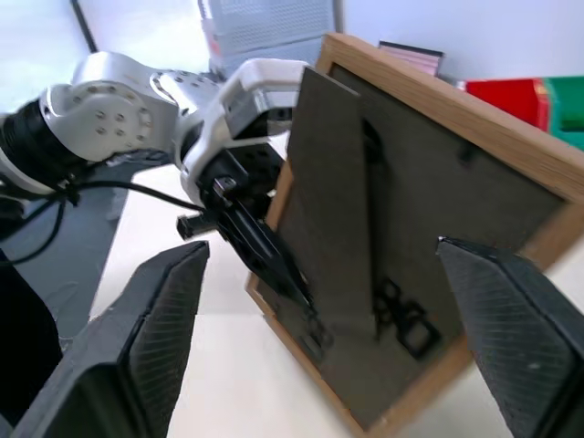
Can you estimate how far the spot at column 144, row 317 is from the spot at column 94, row 65, in mm?
approx. 250 mm
camera to the spot at column 94, row 65 distance pls
I need it in mm.
approx. 250 mm
Quick check: how far is the spot at column 409, row 327 from the spot at column 299, row 114, in mm?
approx. 116 mm
From the camera's point of view, is the spot at column 299, row 114 more than 270 mm away? True or false?
false
Say which is more distant from the camera: the spot at column 446, row 147 or the spot at column 144, row 317.
the spot at column 446, row 147
which is nearer, the spot at column 409, row 327 or the spot at column 165, row 119
the spot at column 409, row 327
